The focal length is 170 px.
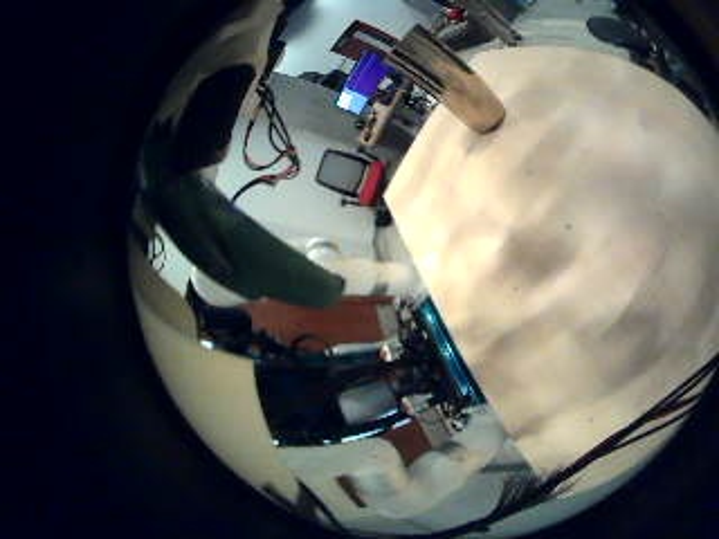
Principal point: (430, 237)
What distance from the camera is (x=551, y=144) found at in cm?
24.6

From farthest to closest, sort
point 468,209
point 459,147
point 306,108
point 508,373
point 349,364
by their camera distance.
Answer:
point 306,108, point 349,364, point 459,147, point 468,209, point 508,373

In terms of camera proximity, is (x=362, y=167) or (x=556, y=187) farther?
(x=362, y=167)

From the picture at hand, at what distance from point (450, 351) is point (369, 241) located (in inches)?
84.21

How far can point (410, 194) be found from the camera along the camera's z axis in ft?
1.89

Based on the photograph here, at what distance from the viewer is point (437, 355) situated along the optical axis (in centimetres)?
42.5

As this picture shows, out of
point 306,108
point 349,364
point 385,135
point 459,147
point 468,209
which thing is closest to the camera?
point 468,209

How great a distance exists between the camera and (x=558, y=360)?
0.18 meters

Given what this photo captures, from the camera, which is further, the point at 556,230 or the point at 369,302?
the point at 369,302

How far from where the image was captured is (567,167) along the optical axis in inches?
8.76

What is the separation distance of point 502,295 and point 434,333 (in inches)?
10.51

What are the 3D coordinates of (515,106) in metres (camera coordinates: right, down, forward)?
(0.200, -0.312, 0.310)

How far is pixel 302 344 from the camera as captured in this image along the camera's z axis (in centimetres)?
110.6

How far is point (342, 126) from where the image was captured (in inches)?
74.65

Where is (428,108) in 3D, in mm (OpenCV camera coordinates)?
(-49, -1703, 1897)

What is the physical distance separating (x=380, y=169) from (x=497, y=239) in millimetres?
1550

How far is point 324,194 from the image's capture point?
75.98 inches

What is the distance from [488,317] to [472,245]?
0.15m

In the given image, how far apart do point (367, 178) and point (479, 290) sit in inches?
68.61

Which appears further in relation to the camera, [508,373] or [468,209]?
[468,209]

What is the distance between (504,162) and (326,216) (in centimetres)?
217.4

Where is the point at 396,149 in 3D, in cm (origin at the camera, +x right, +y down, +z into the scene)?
(-51.3, -128.4, 226.1)

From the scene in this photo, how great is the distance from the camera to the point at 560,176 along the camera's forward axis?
23.1cm
